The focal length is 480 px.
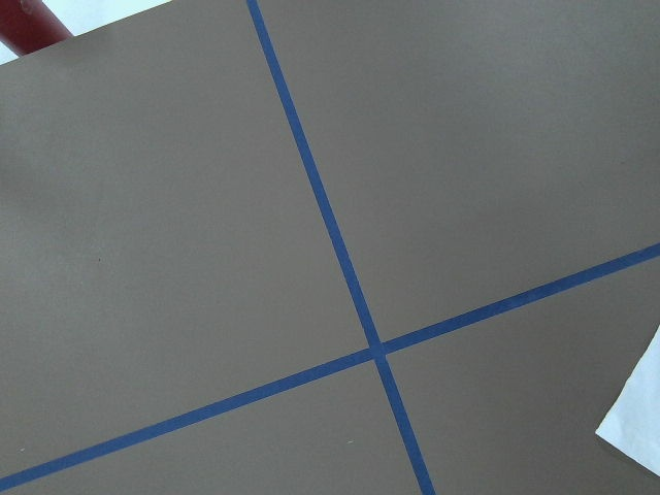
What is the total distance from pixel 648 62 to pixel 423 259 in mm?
278

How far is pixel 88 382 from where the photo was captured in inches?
16.08

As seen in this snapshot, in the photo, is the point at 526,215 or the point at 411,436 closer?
the point at 411,436

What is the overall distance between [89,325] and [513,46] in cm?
46.1

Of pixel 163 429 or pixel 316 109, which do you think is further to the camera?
pixel 316 109

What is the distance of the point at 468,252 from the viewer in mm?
409

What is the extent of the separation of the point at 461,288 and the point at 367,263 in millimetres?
81

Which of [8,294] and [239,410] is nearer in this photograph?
[239,410]

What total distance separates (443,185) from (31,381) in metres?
0.397

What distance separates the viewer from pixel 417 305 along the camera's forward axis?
0.402 metres

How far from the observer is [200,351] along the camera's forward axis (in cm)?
40.7

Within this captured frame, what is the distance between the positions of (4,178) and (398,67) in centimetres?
39.0

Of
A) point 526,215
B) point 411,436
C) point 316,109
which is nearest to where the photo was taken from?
point 411,436

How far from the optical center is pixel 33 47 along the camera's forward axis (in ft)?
1.731

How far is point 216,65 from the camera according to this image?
46.7 centimetres

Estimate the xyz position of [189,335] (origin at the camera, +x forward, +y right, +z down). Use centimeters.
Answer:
(41.1, -12.1, 7.3)

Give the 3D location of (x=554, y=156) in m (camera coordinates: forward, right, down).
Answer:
(0.422, 0.197, -0.083)

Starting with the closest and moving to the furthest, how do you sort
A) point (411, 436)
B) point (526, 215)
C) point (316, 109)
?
point (411, 436) < point (526, 215) < point (316, 109)

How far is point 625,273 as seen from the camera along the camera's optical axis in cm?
39.5

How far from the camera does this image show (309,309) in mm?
408

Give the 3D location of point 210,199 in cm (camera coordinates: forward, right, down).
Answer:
(43.7, -10.9, -4.6)

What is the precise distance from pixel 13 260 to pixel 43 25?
0.902 ft

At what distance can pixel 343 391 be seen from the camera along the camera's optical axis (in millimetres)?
391
